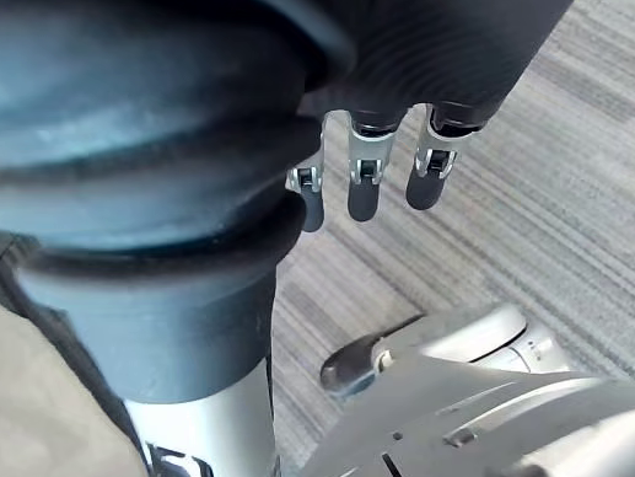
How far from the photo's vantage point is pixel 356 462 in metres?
0.159

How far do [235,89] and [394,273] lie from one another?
51.8 centimetres

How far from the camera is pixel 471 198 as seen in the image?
53.8 centimetres

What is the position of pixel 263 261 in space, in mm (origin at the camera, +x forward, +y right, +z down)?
(61, -9, 4)

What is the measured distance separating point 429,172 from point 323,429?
1.564ft

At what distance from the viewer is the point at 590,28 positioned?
53.6 cm

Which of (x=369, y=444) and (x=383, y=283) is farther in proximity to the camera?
(x=383, y=283)

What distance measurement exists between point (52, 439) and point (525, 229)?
62.9 centimetres

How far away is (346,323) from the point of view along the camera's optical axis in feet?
1.799

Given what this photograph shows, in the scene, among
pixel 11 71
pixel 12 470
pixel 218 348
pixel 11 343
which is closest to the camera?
pixel 11 71

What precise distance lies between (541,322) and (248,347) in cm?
53.8

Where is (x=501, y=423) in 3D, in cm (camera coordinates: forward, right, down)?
(9.9, 4.9, 4.9)

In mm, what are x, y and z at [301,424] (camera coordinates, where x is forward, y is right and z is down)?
(541, -23, 272)

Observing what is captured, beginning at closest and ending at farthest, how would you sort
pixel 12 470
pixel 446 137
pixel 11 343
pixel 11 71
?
pixel 11 71, pixel 446 137, pixel 12 470, pixel 11 343

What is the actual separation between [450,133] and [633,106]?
0.556 m

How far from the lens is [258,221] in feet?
0.202

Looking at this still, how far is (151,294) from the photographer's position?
5.3 centimetres

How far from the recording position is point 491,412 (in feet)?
0.350

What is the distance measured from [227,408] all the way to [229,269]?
0.094ft

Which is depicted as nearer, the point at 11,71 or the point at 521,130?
the point at 11,71

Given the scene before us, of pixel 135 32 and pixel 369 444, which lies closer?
pixel 135 32

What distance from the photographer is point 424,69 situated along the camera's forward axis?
0.081 meters

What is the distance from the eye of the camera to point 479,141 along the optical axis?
54.6 cm
